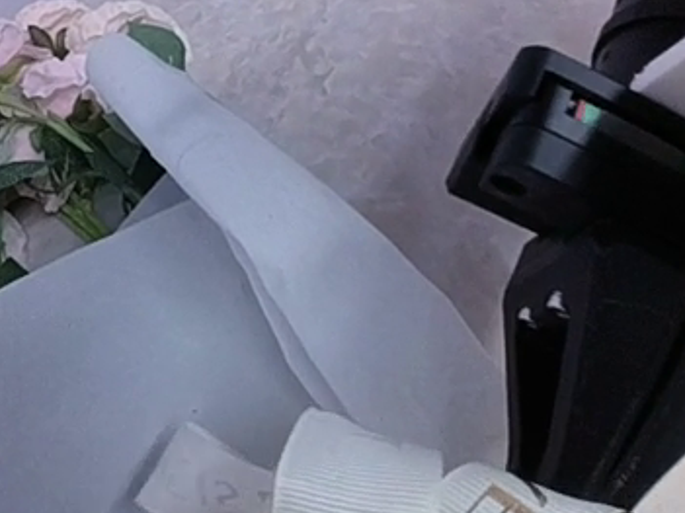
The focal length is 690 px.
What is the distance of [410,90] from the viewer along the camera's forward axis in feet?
1.258

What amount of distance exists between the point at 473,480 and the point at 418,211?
0.711 feet

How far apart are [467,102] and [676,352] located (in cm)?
27.1

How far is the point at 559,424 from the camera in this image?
0.127 meters

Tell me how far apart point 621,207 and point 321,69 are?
310 millimetres

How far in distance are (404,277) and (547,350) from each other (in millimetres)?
73

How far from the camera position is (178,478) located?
18.6 cm

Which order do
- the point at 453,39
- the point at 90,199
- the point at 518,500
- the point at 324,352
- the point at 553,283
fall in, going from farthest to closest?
the point at 453,39 → the point at 90,199 → the point at 324,352 → the point at 553,283 → the point at 518,500

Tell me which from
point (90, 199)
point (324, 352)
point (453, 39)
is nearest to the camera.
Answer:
point (324, 352)

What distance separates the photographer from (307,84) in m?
0.397

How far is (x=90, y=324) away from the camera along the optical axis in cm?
20.9

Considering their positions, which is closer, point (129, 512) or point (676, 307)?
point (676, 307)

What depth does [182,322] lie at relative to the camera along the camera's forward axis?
217mm

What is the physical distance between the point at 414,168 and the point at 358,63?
0.100 meters

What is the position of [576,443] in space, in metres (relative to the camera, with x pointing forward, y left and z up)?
(0.123, -0.044, -0.036)

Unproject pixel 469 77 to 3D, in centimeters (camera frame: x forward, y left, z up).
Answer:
(38.6, -7.3, 10.4)

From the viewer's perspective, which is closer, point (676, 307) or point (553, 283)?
point (676, 307)

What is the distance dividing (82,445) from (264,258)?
7.8 cm

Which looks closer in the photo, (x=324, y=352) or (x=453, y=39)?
(x=324, y=352)

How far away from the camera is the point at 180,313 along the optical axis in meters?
0.219

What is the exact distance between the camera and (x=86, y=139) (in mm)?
308

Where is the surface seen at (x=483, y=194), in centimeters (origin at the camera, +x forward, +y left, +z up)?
(14.5, -3.0, 1.3)

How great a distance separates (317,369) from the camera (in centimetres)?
18.7
